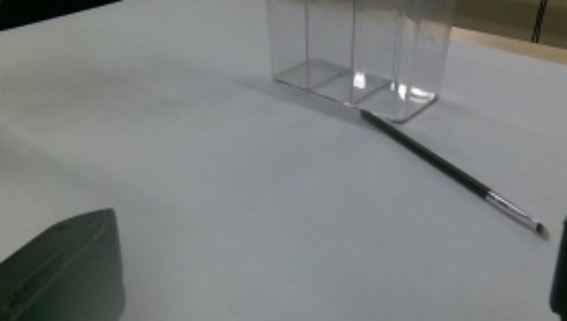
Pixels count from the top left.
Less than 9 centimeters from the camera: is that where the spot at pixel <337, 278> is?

No.

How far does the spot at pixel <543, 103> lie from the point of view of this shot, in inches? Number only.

12.7

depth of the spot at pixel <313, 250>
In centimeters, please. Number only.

21.3

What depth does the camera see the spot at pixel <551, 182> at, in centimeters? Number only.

24.5

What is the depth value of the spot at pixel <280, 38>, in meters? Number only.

0.351

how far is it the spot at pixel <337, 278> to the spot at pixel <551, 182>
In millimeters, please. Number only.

141

